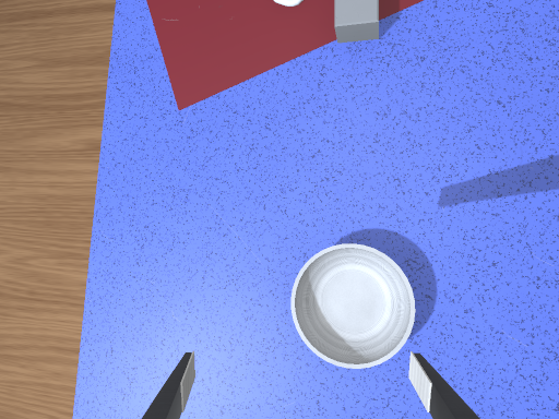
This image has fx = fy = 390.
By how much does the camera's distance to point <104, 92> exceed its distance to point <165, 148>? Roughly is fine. Around 83 cm
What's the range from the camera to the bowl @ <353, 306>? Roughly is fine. Around 30 cm
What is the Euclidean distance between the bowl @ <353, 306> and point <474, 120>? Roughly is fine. Around 17 cm
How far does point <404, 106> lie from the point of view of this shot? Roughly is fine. Around 31 cm
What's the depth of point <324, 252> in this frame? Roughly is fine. Around 29 cm
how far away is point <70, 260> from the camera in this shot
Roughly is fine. Around 115 cm
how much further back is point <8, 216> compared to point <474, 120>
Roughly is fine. Around 93 cm
